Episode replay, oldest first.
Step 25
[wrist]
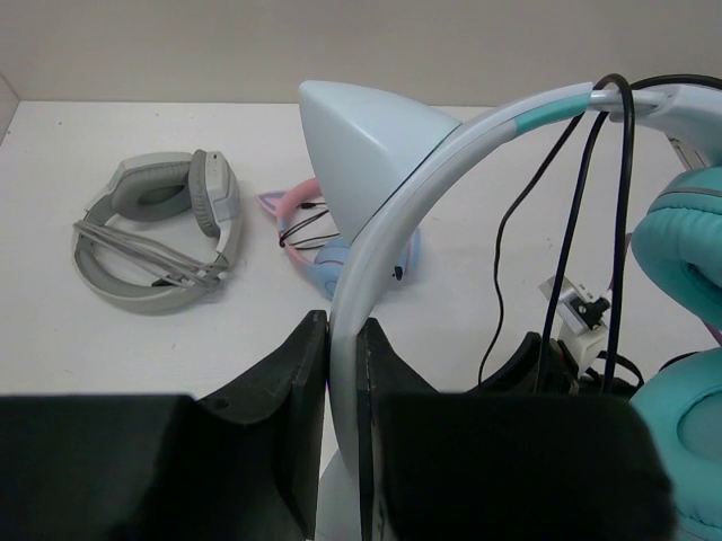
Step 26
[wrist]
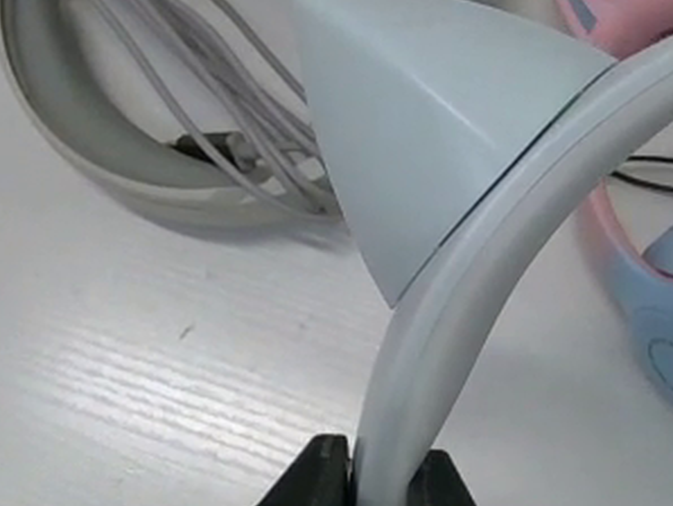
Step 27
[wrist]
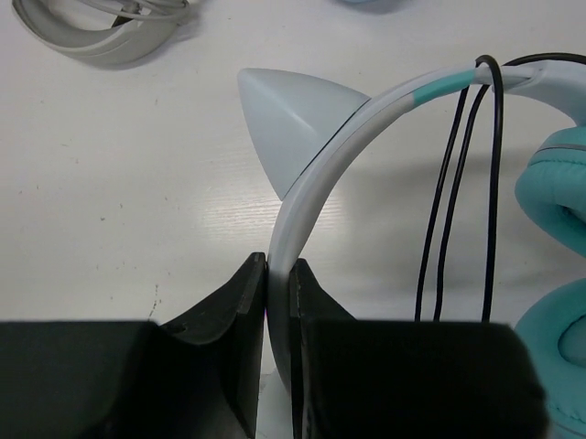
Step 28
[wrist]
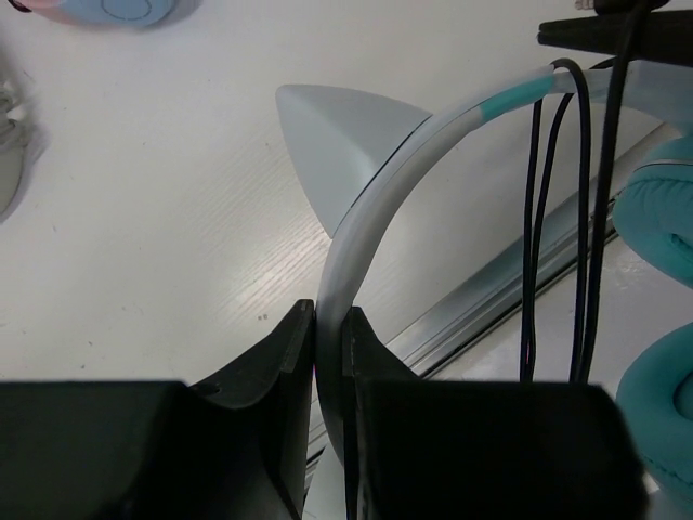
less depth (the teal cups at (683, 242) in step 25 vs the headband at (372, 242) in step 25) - the headband
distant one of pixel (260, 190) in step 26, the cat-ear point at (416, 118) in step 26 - pixel (260, 190) in step 26
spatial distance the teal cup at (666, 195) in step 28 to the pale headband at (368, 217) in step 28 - 10.2 cm
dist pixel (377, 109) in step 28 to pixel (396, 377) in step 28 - 8.2 cm
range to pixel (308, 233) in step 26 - 39.4 cm
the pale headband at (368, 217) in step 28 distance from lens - 12.1 cm
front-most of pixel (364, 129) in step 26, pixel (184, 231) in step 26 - pixel (364, 129) in step 26
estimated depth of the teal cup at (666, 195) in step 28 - 13.9 cm
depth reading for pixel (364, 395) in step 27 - 3.1 cm
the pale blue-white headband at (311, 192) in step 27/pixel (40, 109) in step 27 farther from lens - pixel (40, 109) in step 27
